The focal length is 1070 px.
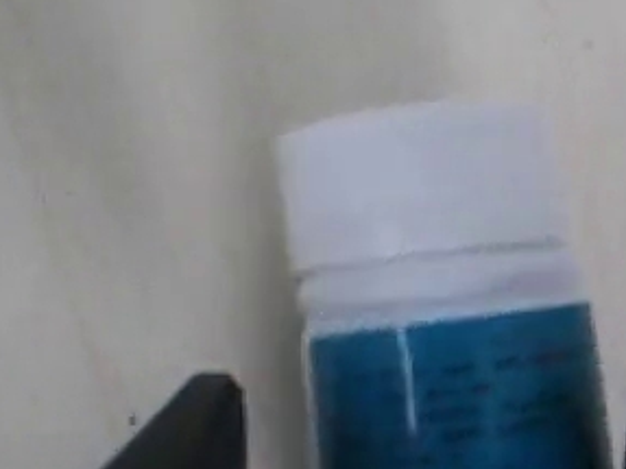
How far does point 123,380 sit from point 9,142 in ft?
0.114

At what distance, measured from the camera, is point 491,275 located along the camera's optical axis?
11.1cm

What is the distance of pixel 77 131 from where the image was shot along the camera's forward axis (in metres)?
0.150

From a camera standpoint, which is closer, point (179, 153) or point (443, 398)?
point (443, 398)

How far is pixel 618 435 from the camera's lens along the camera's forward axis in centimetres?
16.1

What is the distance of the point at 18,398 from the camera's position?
0.145 m

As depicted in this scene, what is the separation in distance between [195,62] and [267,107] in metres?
0.012

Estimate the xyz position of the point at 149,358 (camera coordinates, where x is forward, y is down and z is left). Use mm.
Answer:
(149, 16, 21)

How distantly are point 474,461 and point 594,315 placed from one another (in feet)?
0.208

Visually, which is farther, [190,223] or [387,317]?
[190,223]

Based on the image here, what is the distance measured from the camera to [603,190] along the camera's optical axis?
0.547 ft

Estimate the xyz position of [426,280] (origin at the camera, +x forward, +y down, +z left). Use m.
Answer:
(0.111, 0.005, -0.012)

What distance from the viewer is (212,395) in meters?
0.112

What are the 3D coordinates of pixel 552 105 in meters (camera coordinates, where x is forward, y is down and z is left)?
(0.167, -0.020, -0.038)

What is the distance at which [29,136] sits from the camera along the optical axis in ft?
0.490

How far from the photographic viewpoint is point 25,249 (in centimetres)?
14.7

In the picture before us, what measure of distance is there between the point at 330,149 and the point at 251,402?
0.047 metres

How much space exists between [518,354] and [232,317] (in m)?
0.052

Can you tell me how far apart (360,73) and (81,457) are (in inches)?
2.58

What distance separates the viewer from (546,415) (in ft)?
0.363

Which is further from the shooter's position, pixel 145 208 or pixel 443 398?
pixel 145 208
